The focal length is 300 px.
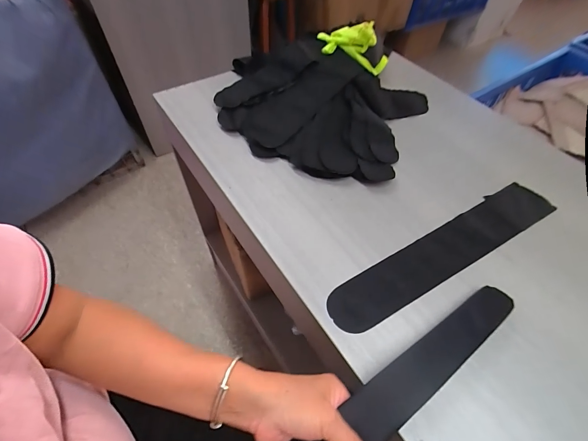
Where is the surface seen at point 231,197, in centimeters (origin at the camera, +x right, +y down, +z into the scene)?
(-10.3, -3.8, 49.9)

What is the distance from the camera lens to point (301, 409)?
270mm

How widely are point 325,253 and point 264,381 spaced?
20.1 centimetres

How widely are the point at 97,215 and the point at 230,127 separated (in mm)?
1019

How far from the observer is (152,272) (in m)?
1.204

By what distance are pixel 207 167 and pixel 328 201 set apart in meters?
0.219

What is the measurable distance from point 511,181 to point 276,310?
66.3cm

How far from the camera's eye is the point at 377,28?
2031mm

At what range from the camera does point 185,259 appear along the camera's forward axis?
123.0 centimetres

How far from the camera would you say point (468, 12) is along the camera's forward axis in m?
2.142

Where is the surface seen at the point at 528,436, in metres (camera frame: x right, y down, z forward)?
(0.250, 0.230, 0.324)

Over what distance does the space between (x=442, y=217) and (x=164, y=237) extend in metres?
1.117

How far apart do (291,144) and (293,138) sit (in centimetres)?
1.4

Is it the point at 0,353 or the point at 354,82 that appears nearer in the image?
the point at 0,353

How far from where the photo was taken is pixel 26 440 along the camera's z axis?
191 millimetres

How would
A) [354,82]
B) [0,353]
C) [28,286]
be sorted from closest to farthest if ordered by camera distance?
[0,353] → [28,286] → [354,82]

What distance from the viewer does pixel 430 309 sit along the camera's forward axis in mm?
401

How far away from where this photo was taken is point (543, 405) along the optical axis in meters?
0.338

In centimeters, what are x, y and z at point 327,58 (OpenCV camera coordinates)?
(6.9, -33.0, 61.9)

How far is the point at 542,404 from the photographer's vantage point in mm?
339

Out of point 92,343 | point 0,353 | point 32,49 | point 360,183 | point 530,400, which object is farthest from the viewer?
point 32,49

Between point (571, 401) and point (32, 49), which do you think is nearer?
point (571, 401)

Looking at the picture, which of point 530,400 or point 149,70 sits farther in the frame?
point 149,70
